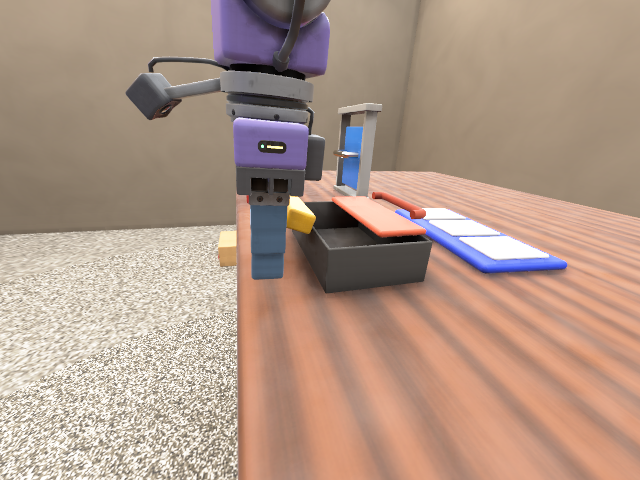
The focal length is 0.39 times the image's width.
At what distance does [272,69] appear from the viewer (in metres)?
0.18

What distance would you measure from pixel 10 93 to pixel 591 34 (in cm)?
364.4

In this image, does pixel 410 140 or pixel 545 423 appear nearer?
pixel 545 423

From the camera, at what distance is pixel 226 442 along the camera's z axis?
0.85m

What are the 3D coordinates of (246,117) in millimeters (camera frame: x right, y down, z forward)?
(-52, -86, 187)

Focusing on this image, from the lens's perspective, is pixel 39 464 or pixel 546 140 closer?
pixel 39 464

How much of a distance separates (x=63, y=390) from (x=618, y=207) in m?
2.48

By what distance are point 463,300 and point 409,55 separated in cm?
306.2

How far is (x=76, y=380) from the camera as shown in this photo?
1.02m

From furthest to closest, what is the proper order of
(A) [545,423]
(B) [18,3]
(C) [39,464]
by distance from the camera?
(B) [18,3] > (C) [39,464] > (A) [545,423]

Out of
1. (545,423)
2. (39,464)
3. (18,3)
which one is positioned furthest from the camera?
(18,3)

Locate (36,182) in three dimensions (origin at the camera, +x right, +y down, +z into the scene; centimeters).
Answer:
(-231.1, -46.9, 216.6)

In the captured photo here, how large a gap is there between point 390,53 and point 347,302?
9.853 ft

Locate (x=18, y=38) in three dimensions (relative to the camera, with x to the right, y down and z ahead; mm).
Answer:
(-2091, -1398, 1843)

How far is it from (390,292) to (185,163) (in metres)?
2.59

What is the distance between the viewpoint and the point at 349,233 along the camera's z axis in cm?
46.9

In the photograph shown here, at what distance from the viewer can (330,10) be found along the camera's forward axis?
2.29 m

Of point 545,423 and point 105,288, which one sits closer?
point 545,423

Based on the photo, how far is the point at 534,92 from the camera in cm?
157.5

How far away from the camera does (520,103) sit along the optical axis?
1655mm

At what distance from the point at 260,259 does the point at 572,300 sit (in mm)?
359

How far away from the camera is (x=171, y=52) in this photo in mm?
2098

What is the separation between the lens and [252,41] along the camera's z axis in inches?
6.49
